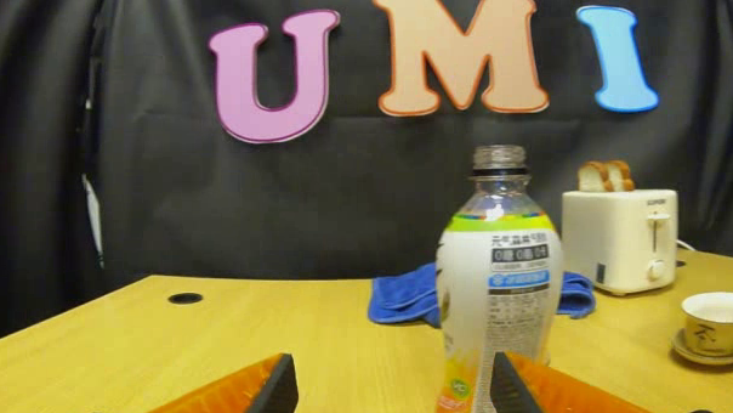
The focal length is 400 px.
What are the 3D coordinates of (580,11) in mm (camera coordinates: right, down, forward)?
(512, -536, 729)

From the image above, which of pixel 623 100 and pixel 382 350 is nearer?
pixel 382 350

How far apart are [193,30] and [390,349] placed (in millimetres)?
906

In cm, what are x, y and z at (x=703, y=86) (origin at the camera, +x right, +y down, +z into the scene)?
(86.4, -34.2, 67.7)

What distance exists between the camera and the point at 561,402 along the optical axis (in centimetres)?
9.7

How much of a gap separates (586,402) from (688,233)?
96.6cm

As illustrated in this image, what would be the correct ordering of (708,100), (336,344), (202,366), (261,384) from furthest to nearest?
(708,100) > (336,344) > (202,366) > (261,384)

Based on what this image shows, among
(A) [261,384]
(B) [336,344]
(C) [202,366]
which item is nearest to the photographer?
(A) [261,384]

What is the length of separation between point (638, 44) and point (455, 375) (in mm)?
999

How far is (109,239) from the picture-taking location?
769 millimetres

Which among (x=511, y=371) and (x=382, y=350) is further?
(x=382, y=350)

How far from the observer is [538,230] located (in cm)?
15.8

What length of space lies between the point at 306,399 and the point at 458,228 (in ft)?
0.789

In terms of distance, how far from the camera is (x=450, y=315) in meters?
0.169

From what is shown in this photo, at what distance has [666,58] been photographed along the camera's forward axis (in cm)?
70.4

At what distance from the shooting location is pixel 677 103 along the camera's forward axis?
700 millimetres

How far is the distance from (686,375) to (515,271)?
27.6cm

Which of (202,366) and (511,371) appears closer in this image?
(511,371)

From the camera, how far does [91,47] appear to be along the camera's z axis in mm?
720

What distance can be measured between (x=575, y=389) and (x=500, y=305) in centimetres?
5.7

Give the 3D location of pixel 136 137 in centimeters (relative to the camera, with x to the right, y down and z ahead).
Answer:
(-53.9, -17.1, 78.1)

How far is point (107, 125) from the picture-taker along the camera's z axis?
0.753 metres

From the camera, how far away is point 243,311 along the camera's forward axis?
21.46 inches
